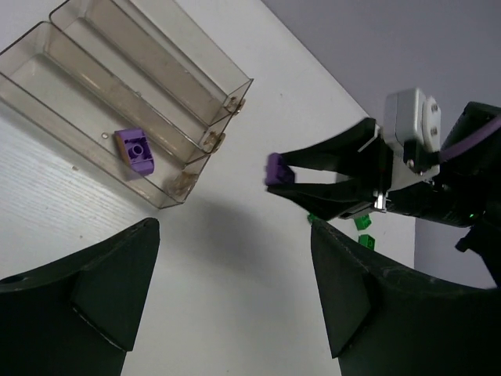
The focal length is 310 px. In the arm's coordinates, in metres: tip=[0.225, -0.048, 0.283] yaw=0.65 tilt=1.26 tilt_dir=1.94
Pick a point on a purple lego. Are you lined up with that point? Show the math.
Purple lego: at (131, 140)
Going straight down, the gripper lands at: (86, 254)
Gap right in the image: about 0.029 m
Gap up in the image: about 0.140 m
Image right, in the arm's axes = (cos(yaw), sin(yaw)) = (cos(0.65), sin(0.65)) = (0.796, 0.605)
Image up, in the arm's axes = (-sin(yaw), cos(yaw)) = (-0.605, 0.796)
Move = gap right * image right + gap up * image up = 0.029 * (0.796, 0.605) + 0.140 * (-0.605, 0.796) = (-0.062, 0.129) m
Target = tip + move = (0.225, -0.048) + (-0.062, 0.129) = (0.163, 0.081) m
Length of the move = sqrt((-0.062)^2 + 0.129^2) = 0.143 m
Lined up (within 0.02 m)? 0.143 >= 0.02, so no
